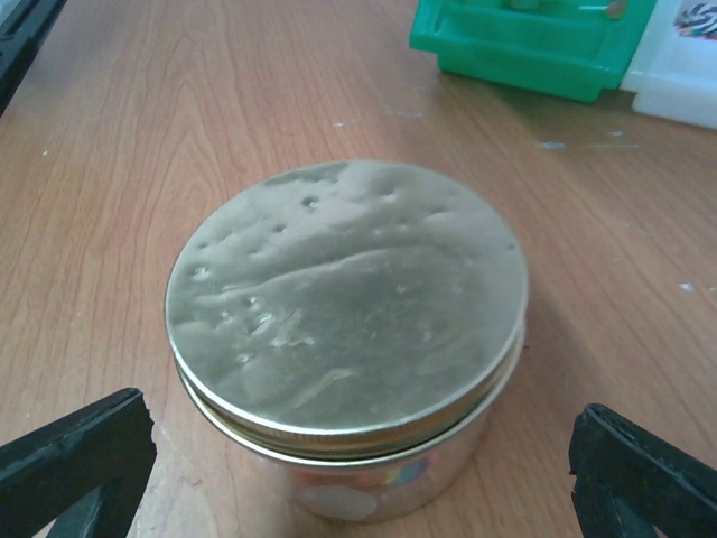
- the round gold lid near (x=348, y=296) to the green bin near (x=527, y=50) dist: 21 cm
- the green bin near (x=527, y=50) z-depth: 24 cm
- 3D dist pixel (x=242, y=455) to pixel (x=278, y=408): 7 cm
- range to pixel (x=318, y=516): 13 cm
- Distance (pixel (x=626, y=295), pixel (x=608, y=425)): 11 cm
- farther of pixel (x=608, y=425) and pixel (x=242, y=455): pixel (x=242, y=455)
